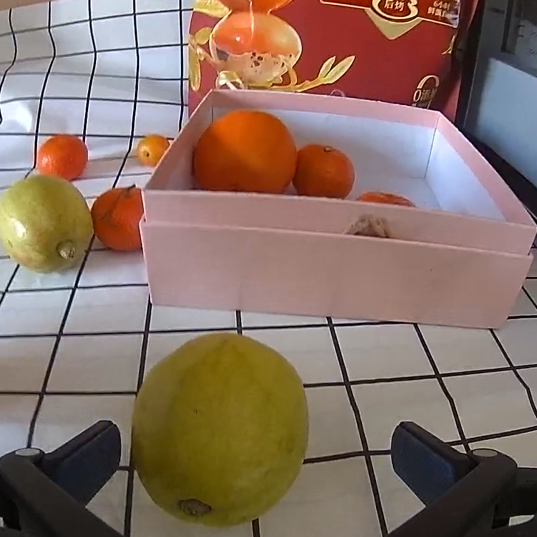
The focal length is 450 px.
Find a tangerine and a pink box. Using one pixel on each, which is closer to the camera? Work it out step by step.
Tangerine: pixel (119, 218), depth ≈ 26.4 cm
Pink box: pixel (334, 280), depth ≈ 22.5 cm
Depths: 22.5 < 26.4
Closer: pink box
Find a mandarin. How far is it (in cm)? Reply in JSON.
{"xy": [325, 171], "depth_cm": 30.9}
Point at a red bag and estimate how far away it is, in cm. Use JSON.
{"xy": [340, 1], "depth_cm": 29.7}
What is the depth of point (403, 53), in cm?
31.7
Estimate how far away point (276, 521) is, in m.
0.16
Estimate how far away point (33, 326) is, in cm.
23.2
